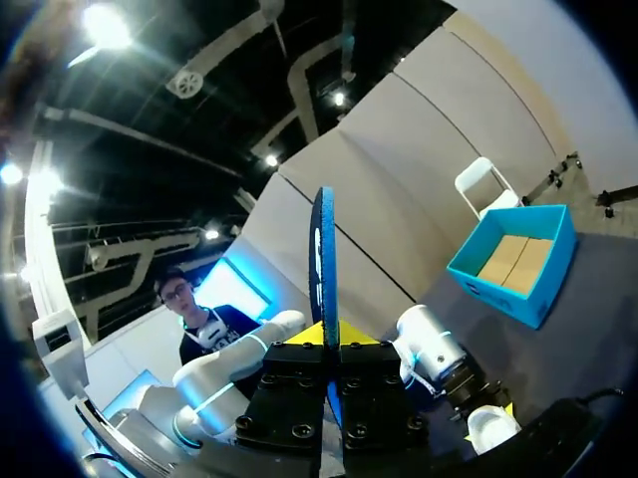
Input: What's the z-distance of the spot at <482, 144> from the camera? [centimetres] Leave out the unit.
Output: 139
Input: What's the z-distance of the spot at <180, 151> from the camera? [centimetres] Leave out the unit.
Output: 307
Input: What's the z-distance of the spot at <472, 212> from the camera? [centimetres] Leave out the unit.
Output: 167
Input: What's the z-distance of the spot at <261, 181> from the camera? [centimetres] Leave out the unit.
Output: 545
